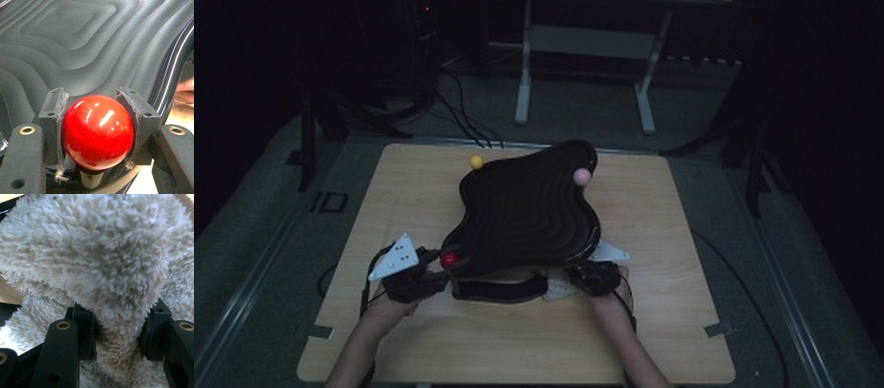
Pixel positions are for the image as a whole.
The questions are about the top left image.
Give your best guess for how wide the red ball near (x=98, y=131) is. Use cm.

About 3.2 cm across.

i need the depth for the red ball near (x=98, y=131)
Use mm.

Estimated at 73 mm.

